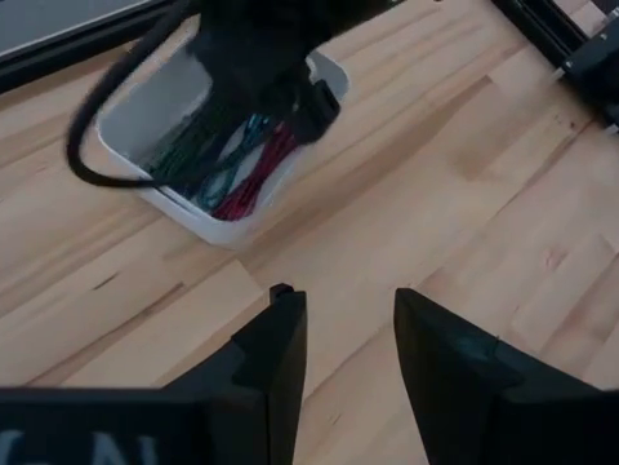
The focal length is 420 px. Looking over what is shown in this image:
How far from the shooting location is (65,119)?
39.2cm

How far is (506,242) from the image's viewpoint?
475mm

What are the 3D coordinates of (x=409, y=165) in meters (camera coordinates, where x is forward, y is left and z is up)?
(0.476, -0.115, 0.076)

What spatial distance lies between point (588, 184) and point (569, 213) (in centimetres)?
6.4

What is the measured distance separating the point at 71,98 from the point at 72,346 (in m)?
0.232

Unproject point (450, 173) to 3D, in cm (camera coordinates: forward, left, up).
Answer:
(48.8, -16.6, 6.9)

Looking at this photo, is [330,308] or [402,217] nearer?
[330,308]

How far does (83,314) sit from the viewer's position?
1.124 ft

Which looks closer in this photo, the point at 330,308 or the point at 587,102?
the point at 330,308

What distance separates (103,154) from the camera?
389mm

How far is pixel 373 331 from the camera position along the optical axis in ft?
1.312

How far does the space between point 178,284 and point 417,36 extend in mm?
439

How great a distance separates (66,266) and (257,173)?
0.187m

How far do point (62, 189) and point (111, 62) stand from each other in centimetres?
14.5

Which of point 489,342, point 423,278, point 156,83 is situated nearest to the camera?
point 489,342

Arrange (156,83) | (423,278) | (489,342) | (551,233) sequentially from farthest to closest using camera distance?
(551,233), (423,278), (156,83), (489,342)

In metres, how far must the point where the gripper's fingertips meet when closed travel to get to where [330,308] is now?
0.292

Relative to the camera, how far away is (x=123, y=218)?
1.232 ft

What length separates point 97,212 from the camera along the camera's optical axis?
0.372m

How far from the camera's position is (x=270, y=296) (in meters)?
0.385

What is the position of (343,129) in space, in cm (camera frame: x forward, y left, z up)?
(46.9, -3.9, 11.5)

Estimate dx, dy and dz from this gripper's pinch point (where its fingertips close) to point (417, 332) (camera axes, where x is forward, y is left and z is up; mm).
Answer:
(-22, -10, -1)

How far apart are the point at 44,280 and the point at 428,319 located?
356 mm

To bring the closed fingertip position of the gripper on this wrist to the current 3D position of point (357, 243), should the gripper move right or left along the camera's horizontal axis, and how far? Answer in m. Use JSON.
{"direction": "right", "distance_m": 0.037}

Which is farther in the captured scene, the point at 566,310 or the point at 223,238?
the point at 566,310

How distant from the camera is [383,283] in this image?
41.8cm

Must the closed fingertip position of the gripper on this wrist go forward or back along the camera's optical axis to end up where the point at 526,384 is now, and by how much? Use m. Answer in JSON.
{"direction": "back", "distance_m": 0.049}
